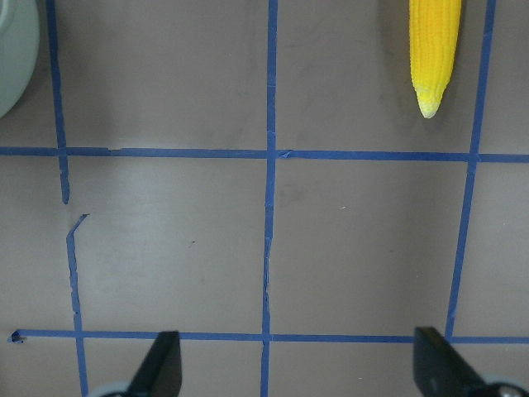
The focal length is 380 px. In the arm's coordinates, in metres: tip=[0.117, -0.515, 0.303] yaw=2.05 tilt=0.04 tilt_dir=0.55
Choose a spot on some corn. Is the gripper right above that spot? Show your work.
Corn: at (434, 18)
Where the gripper would land: (277, 210)
Gap right in the picture: about 0.156 m
Gap up in the picture: about 0.198 m
Picture right, in the arm's axes = (cos(yaw), sin(yaw)) = (cos(2.05), sin(2.05)) = (-0.461, 0.887)
Picture up, in the arm's axes = (-sin(yaw), cos(yaw)) = (-0.887, -0.461)
Move = gap right * picture right + gap up * picture up = 0.156 * (-0.461, 0.887) + 0.198 * (-0.887, -0.461) = (-0.248, 0.047) m
New position = tip + move = (0.117, -0.515) + (-0.248, 0.047) = (-0.131, -0.468) m
Distance to move = sqrt((-0.248)^2 + 0.047^2) = 0.252 m
Lined up (within 0.02 m)? 0.252 >= 0.02, so no
